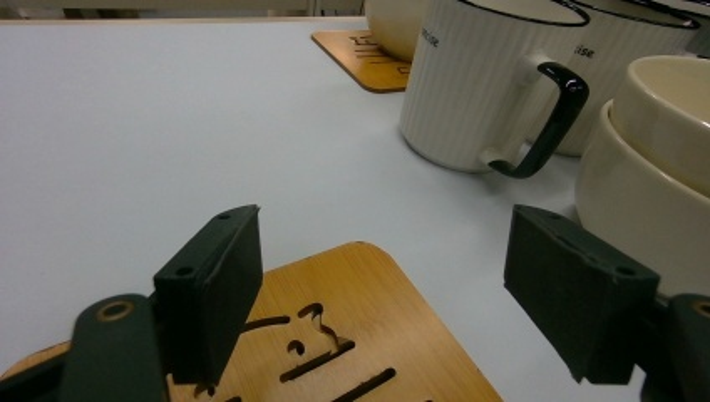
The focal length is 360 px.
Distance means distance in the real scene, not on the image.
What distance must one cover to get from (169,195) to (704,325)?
0.655 ft

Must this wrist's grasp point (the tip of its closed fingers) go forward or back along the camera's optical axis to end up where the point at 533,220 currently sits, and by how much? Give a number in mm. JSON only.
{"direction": "back", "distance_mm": 25}

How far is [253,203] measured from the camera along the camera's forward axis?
0.628ft

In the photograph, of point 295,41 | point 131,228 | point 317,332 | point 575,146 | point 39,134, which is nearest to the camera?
point 317,332

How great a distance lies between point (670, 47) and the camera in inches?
8.59

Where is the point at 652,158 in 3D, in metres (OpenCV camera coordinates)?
(0.125, -0.018, 0.149)

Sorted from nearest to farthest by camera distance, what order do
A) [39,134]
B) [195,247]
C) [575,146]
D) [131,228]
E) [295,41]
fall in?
[195,247], [131,228], [39,134], [575,146], [295,41]

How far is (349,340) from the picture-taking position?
0.134m

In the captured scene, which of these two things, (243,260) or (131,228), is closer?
(243,260)

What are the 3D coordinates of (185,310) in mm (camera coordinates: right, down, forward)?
(-30, 20, 65)

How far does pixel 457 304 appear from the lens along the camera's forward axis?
0.163 m

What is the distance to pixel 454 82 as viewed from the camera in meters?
0.202

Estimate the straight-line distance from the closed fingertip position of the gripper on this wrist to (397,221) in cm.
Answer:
8.5

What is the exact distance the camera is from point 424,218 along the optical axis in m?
0.201

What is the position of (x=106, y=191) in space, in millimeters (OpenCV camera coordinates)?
(-125, -5, 182)

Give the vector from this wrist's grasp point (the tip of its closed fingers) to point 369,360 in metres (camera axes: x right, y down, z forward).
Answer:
(-0.005, 0.051, 0.017)

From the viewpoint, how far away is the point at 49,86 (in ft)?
0.804

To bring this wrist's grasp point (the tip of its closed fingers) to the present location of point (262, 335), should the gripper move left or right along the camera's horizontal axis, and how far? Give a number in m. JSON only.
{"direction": "left", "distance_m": 0.043}

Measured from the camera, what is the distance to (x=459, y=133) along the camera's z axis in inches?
8.53

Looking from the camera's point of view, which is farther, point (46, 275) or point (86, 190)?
point (86, 190)

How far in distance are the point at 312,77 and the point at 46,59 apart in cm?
20.1

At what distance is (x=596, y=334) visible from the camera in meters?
0.068

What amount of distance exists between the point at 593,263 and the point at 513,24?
0.145 metres

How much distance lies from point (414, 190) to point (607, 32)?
151 millimetres

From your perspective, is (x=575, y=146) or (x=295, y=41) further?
(x=295, y=41)

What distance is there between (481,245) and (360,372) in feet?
0.328

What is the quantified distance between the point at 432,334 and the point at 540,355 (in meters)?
0.049
